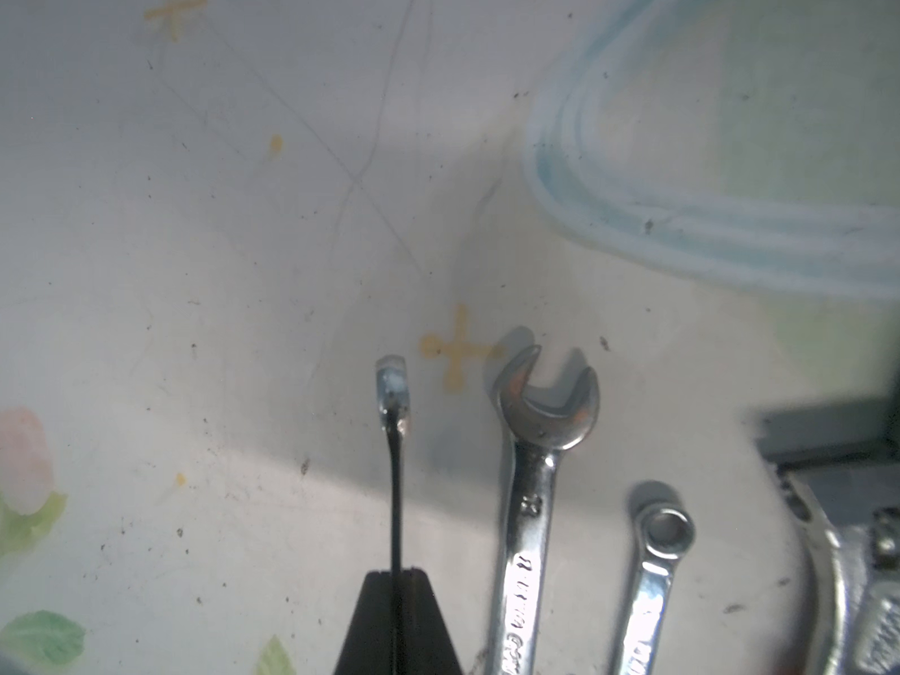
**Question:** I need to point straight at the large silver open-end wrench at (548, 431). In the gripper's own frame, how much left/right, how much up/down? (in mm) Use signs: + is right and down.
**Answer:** [42, -21]

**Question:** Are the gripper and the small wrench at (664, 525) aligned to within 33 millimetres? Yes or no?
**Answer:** no

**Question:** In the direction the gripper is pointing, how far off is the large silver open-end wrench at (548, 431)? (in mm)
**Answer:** 24

